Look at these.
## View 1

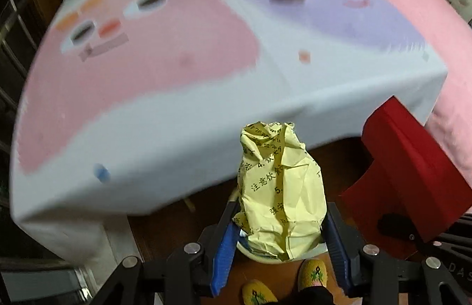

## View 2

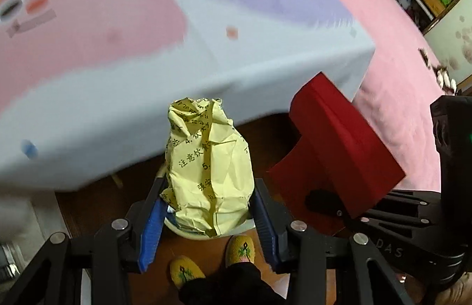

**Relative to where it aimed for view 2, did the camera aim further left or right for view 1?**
left

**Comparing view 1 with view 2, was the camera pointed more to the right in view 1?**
no

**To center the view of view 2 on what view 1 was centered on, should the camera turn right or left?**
left

